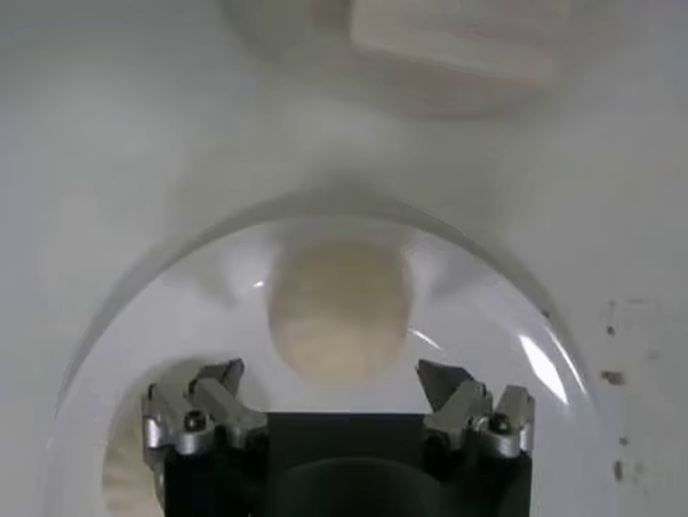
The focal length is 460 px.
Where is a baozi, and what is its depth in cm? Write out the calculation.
Position in the image: (341, 308)
Edge pixels: (339, 238), (339, 384)
Size in pixels = 384 − 238 = 146 px
Physical size ≈ 8.4 cm
Distance = focal length × physical size / size in pixels = 460 × 8.4 / 146 = 26.5 cm
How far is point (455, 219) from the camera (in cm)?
29.5
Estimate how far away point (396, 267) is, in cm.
26.7
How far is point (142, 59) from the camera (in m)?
0.30
